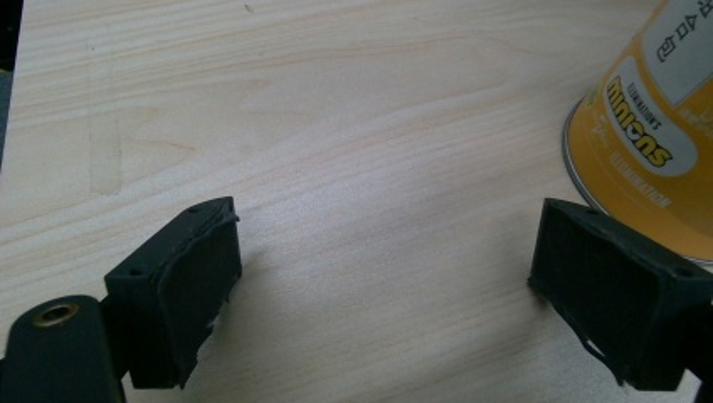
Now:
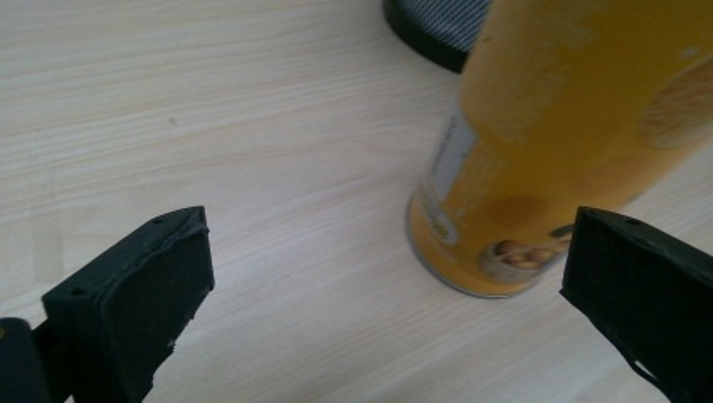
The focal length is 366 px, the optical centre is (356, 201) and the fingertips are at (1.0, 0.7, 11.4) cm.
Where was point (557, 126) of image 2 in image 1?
out of view
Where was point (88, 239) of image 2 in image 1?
[149, 145]
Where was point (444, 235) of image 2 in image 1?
[663, 161]
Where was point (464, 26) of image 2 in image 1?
out of view
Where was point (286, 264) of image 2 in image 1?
[397, 192]
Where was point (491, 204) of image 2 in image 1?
out of view
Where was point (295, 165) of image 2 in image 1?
[405, 66]
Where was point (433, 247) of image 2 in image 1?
[622, 181]
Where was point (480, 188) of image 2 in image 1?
out of view
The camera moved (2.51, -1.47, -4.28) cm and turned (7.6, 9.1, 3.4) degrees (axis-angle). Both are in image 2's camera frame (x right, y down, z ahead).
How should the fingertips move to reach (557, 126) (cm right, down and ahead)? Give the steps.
In image 1: out of view, so can't triangulate
Estimated depth: about 9.4 cm
Right of the camera = (x - centre x) * depth / focal length = (557 - 356) * 9.4 / 366 = 5.2 cm
Down from the camera = (y - centre y) * depth / focal length = (126 - 201) * 9.4 / 366 = -1.9 cm
Offset = (right, down, depth) - fingertips = (5.2, -1.9, 9.4) - (1.0, 0.7, 11.4) = (4.2, -2.6, -2.0) cm
Between the fingers? no
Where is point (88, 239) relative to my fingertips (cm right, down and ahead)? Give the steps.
In image 1: (149, 145)
Lens distortion: small
With the camera's turn undone = (149, 145) rotated by (-7.6, -9.1, -3.4) degrees = (65, 206)
Disparity in y = 206 - 239 = -33 px
Pixels from centre = 206 - 201 = 5 px
Depth = (focal length * move down - pixels from centre * move ahead) / disparity = (366 * (-1.47) - 5 * (-4.28)) / (-33) = (-538.02 - (-21.4)) / (-33) = -516.62 / (-33) = 15.7 cm
Right of the camera = (x - centre x) * depth / focal length = (88 - 356) * 15.7 / 366 = -11.5 cm
Down from the camera = (y - centre y) * depth / focal length = (239 - 201) * 15.7 / 366 = 1.6 cm
Offset = (right, down, depth) - fingertips = (-11.5, 1.6, 15.7) - (1.0, 0.7, 11.4) = (-12.5, 0.9, 4.3) cm
Between the fingers? no
